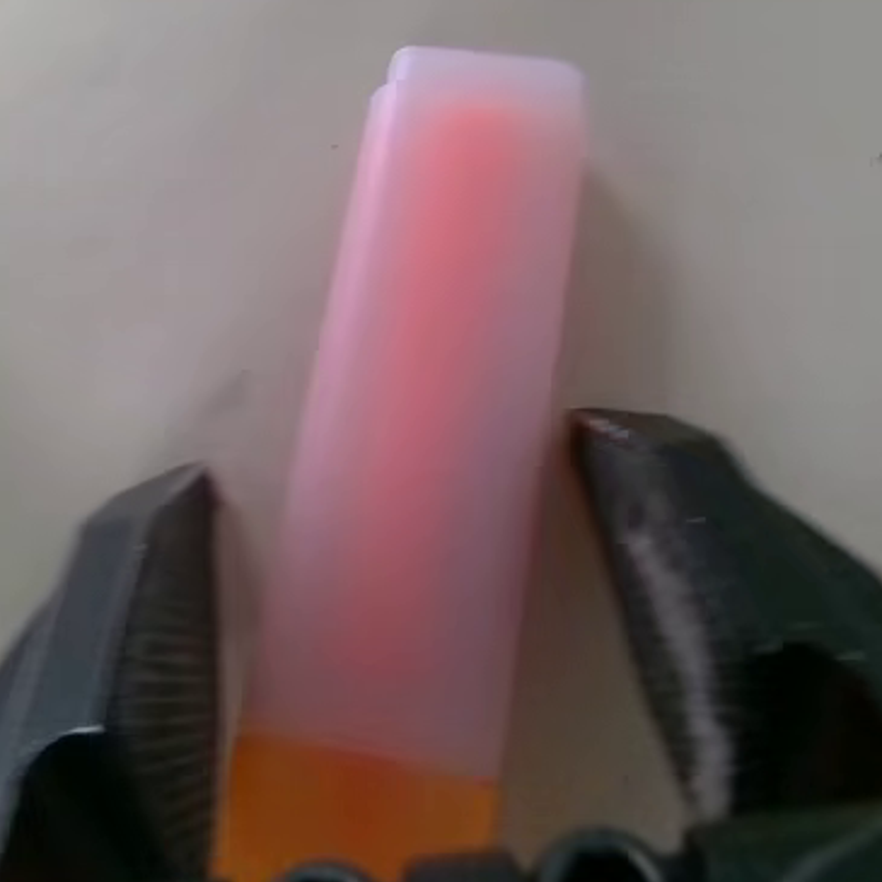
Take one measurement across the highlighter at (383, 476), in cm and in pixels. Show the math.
True size ≈ 2.4 cm
Edge pixels: (292, 461), (535, 503)
Size in pixels = √((535 - 292)² + (503 - 461)²) = 247 px
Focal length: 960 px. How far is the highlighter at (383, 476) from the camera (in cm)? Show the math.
Depth = focal length · true size / size in pixels = 960 · 2.4 / 247 = 9.3 cm
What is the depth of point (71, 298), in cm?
11.2
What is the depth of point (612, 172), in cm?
10.8
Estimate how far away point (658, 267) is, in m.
0.104
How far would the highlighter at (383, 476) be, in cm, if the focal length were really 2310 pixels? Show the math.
Depth = focal length · true size / size in pixels = 2310 · 2.4 / 247 = 22.4 cm
